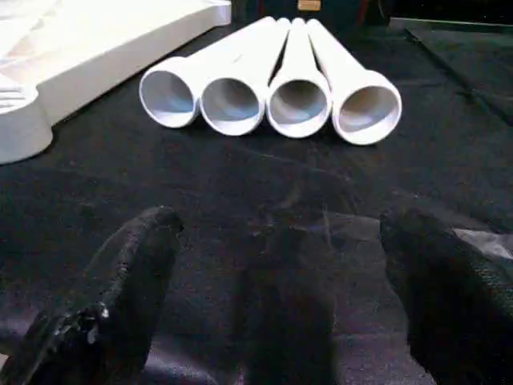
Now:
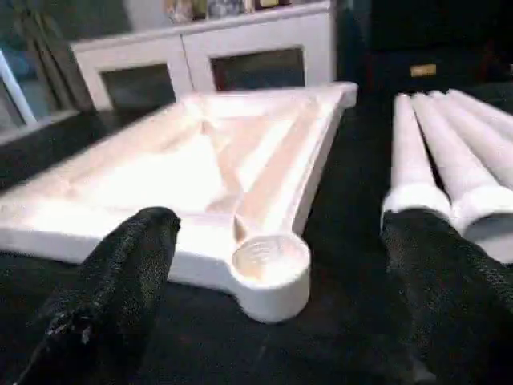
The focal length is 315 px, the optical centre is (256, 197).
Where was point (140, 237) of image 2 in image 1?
on the gripper
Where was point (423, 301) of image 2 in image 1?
on the gripper
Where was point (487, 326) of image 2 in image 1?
on the gripper
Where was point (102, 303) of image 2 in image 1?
on the gripper
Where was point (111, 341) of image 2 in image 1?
on the gripper
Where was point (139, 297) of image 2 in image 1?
on the gripper
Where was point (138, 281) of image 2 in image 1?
on the gripper
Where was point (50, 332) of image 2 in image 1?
on the gripper
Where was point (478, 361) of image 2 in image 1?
on the gripper
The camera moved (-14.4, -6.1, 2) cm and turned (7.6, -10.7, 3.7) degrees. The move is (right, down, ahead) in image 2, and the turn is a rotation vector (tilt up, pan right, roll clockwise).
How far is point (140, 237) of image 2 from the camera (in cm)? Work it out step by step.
Same point in image 1: it moves with the camera, so can't triangulate
Depth by eye ≈ 7.7 cm
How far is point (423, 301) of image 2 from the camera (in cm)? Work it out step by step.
Same point in image 1: it moves with the camera, so can't triangulate
Depth by eye ≈ 7.8 cm
